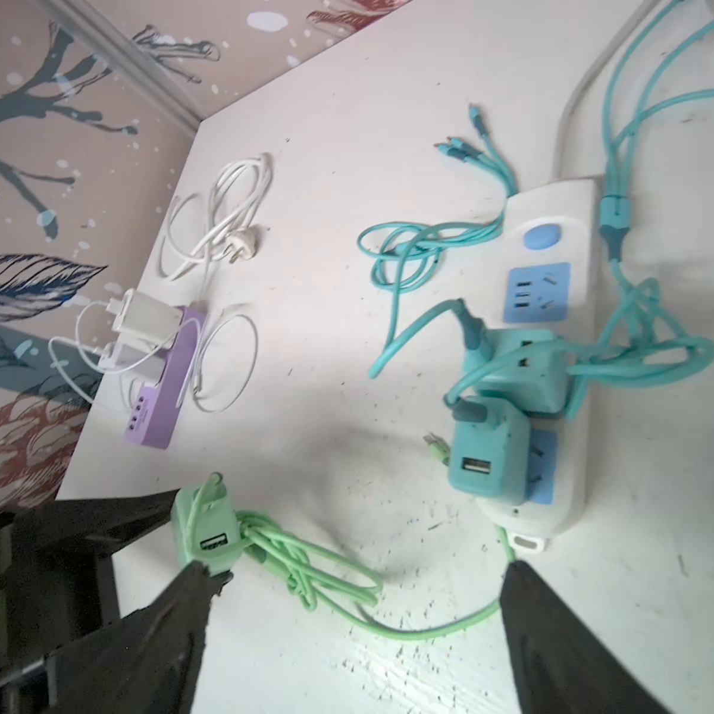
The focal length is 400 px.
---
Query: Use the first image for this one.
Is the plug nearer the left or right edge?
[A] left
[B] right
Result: B
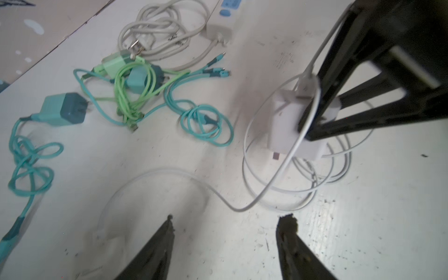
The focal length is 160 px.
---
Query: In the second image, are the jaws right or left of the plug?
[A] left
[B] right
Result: B
